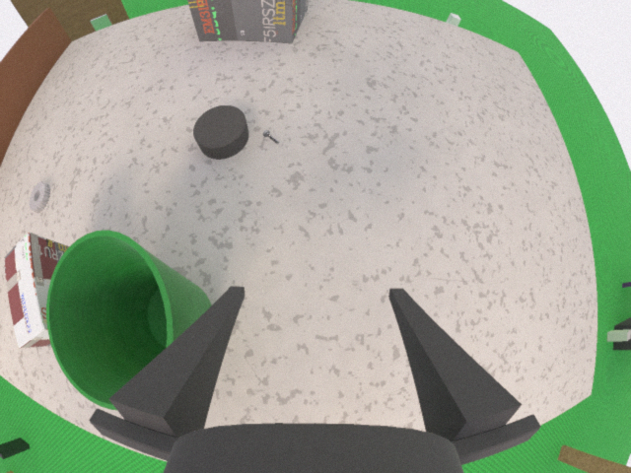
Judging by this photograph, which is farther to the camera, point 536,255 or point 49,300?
point 536,255

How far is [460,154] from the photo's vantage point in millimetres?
247

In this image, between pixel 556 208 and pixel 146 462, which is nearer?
pixel 556 208

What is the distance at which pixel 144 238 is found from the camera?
20.3 centimetres

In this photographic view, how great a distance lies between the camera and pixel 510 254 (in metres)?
0.223

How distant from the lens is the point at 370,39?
11.32 inches

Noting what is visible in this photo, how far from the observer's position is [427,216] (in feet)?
0.740

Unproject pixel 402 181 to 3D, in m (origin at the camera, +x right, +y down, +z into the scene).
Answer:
(0.080, -0.050, 0.232)

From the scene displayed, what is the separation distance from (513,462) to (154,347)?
2045 millimetres

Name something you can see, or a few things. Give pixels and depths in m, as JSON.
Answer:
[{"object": "bolt", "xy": [268, 135], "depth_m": 0.230}, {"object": "cup", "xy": [114, 311], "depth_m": 0.145}, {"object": "cylinder", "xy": [221, 132], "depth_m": 0.209}, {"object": "gear", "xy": [43, 198], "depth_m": 0.195}]

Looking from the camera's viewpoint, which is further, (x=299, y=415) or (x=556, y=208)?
(x=556, y=208)

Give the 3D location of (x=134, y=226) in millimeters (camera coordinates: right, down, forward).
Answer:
(-165, -9, 205)

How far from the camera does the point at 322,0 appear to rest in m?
0.313

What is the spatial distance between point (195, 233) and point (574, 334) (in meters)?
0.443

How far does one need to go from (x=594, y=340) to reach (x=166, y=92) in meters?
0.645

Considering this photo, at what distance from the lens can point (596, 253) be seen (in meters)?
1.300

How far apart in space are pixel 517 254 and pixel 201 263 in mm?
304

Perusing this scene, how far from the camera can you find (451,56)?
29.6 centimetres
